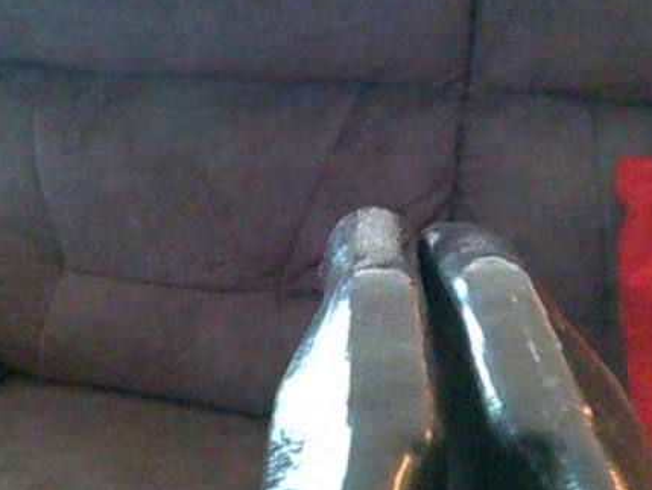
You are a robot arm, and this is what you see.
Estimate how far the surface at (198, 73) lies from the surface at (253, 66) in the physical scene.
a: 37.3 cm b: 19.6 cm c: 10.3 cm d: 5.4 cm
d
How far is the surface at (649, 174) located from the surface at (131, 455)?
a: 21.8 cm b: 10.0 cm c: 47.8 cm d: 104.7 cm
c
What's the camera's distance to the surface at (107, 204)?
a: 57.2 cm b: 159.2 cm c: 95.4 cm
a
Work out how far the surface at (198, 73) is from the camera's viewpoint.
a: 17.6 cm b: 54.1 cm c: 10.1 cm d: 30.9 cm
b
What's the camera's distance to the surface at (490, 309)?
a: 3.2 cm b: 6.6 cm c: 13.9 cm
b
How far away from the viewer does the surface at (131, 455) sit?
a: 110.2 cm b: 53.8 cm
b
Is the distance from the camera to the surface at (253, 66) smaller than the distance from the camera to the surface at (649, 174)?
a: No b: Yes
a
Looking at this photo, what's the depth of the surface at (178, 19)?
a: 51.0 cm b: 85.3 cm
a
